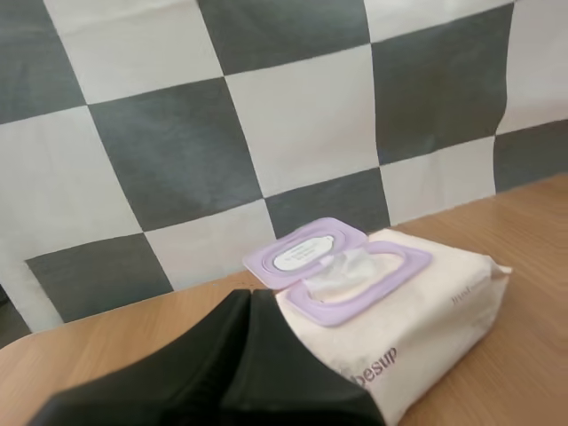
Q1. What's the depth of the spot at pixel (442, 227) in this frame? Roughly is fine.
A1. Roughly 43cm.

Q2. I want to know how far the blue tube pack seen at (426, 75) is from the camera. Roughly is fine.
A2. I can't tell, because I don't see any blue tube pack.

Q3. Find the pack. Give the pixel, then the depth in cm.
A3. (418, 311), 23cm

